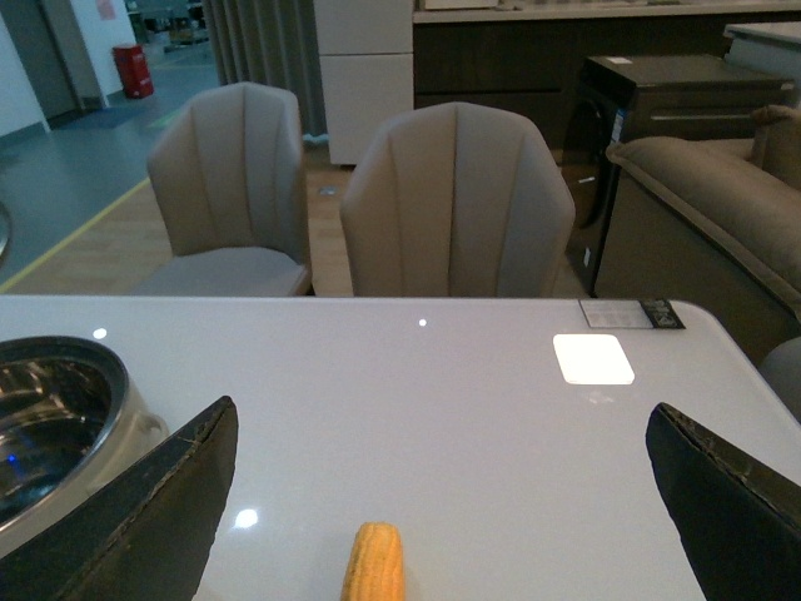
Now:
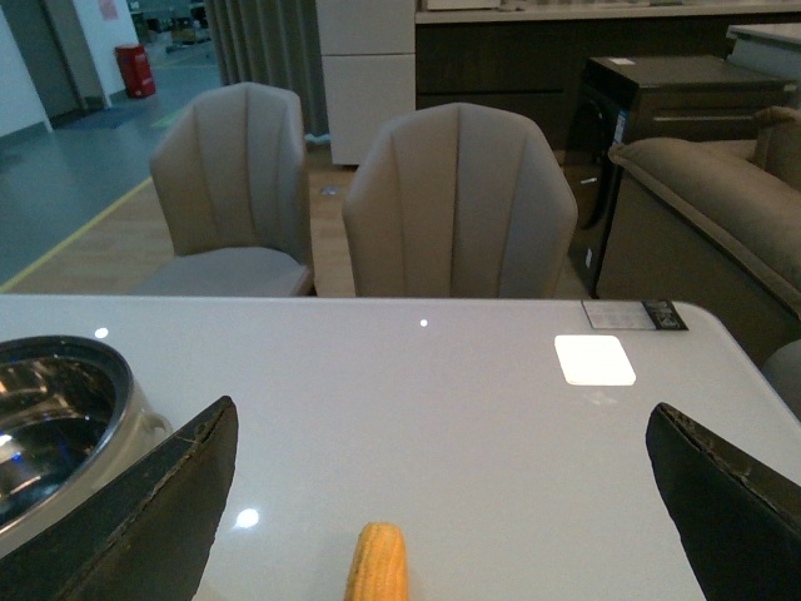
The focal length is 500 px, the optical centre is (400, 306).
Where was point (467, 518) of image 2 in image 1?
[464, 518]
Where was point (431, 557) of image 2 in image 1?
[428, 557]
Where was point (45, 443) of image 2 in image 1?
[41, 444]
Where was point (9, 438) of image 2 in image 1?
[5, 440]
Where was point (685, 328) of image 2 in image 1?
[682, 327]
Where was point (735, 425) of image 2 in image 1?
[732, 423]
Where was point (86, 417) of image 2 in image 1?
[83, 418]
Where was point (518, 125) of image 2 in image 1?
[516, 124]
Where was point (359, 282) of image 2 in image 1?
[357, 282]
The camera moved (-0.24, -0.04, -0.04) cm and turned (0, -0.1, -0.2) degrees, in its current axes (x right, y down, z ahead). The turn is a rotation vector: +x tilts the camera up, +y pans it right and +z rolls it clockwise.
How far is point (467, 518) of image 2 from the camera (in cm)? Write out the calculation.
Match in image 1: (464, 518)
Lens distortion: small
Corrected for the turn = (464, 518) rotated by (0, 0.1, 0.2) degrees = (464, 518)
Shift in x = 464 - 467 = -3 px, too small to triangulate
Estimated depth ≈ 46.7 cm
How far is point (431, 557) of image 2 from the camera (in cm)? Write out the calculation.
Match in image 1: (428, 557)
Lens distortion: small
Corrected for the turn = (428, 557) rotated by (0, 0.1, 0.2) degrees = (428, 557)
Shift in x = 428 - 431 = -3 px, too small to triangulate
Estimated depth ≈ 42.8 cm
